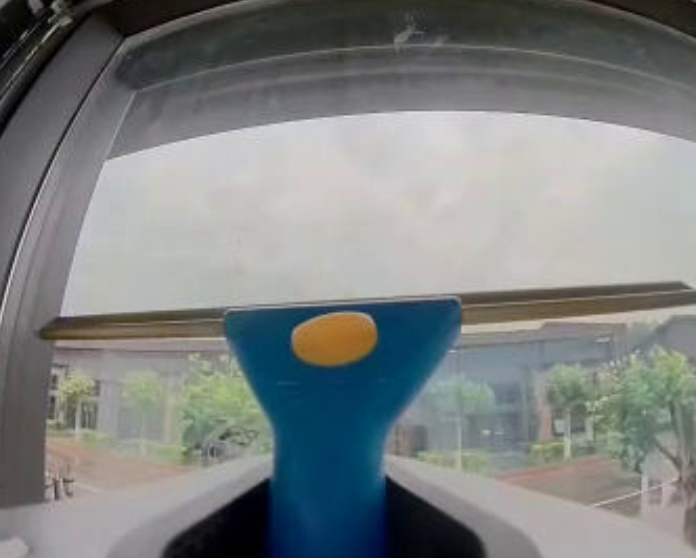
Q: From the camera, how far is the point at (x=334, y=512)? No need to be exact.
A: It's 7 cm away.
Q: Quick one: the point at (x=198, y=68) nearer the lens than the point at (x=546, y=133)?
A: No.
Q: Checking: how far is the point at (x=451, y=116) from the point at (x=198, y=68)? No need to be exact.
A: That's roughly 23 cm.
